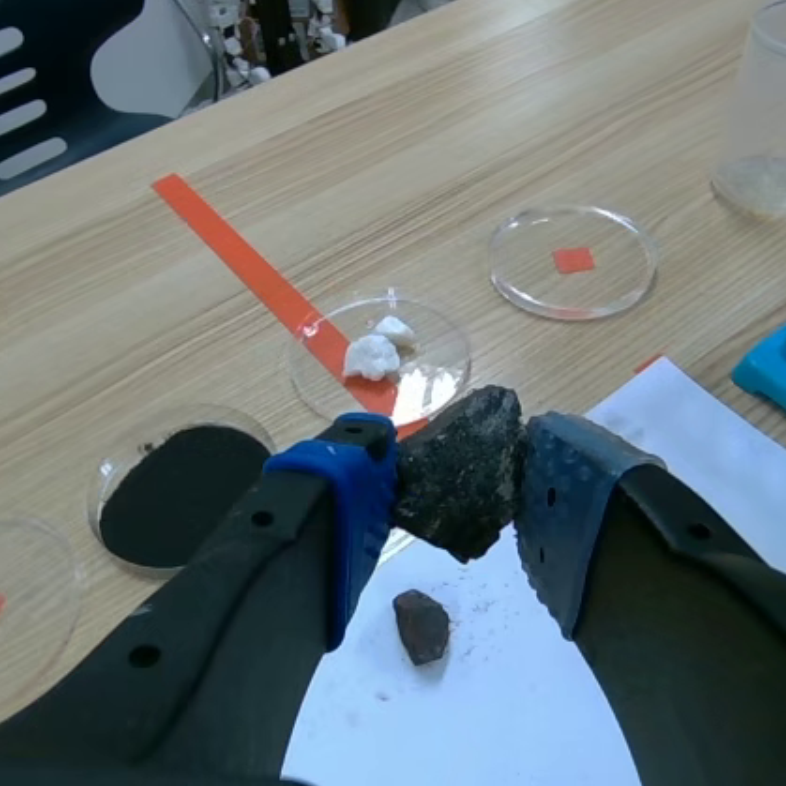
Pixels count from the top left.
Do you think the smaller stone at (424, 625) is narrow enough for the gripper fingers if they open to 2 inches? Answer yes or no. Yes
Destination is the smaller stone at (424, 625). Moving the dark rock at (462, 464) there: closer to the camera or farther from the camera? Farther
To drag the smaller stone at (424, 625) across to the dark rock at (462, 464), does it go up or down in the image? Up
